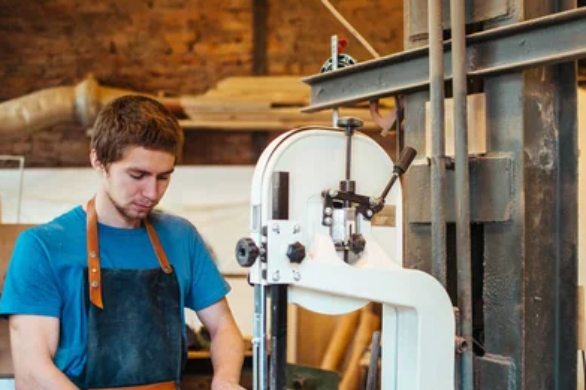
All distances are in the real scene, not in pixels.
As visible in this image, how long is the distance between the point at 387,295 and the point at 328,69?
2.91 feet

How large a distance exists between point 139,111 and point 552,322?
1119 millimetres

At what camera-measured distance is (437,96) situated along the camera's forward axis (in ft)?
6.34

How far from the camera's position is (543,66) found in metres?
1.94

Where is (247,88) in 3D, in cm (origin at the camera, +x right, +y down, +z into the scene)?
(-30, -71, 558)

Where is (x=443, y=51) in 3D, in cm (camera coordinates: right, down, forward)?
(36, -35, 198)

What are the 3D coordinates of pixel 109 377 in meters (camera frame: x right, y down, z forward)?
(-0.42, 0.42, 1.92)

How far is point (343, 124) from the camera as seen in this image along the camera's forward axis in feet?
5.55

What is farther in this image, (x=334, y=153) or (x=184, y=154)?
(x=184, y=154)

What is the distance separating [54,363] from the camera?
187cm

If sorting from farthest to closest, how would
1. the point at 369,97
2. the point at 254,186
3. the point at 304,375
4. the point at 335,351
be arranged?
the point at 335,351 → the point at 304,375 → the point at 369,97 → the point at 254,186

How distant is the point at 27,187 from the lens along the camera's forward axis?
5749 millimetres

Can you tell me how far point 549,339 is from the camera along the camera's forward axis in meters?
1.99

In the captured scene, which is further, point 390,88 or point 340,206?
point 390,88

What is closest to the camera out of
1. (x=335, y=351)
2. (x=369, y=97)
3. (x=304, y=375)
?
(x=369, y=97)

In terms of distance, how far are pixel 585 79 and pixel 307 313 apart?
2.37 m

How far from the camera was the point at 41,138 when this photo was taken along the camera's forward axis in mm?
5975

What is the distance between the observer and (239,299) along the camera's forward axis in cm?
554

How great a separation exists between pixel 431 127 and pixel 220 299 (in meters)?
0.72

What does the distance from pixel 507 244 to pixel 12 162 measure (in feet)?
15.4

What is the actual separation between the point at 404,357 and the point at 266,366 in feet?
1.06

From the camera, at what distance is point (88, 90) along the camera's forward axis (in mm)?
5414

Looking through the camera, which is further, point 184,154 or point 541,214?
point 184,154
